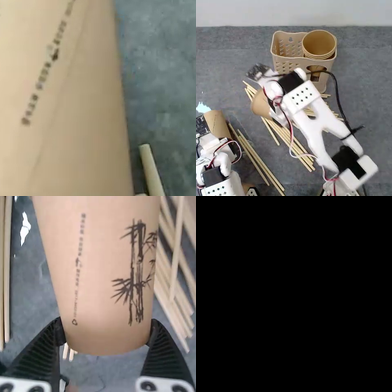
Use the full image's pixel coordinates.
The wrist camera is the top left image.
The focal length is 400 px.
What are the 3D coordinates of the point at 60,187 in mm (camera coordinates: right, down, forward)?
(-8, 18, 81)

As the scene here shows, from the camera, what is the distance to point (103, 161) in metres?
0.092

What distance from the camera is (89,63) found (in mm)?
102

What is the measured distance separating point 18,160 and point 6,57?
0.026 metres

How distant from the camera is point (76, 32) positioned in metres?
0.103

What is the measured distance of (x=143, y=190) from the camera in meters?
0.172

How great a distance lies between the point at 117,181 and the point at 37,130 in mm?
23

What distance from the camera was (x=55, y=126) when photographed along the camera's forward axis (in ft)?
0.286

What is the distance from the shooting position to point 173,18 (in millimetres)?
197

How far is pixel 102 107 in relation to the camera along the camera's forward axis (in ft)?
0.325

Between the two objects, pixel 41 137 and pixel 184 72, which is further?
pixel 184 72

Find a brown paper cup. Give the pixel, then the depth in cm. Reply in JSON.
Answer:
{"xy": [16, 85], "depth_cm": 8.9}

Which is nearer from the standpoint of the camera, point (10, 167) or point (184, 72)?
point (10, 167)

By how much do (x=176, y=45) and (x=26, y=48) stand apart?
0.368 feet

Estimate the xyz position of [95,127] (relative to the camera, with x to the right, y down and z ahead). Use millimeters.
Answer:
(0, 7, 94)

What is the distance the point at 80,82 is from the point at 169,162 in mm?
92

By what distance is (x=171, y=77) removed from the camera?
0.188 m
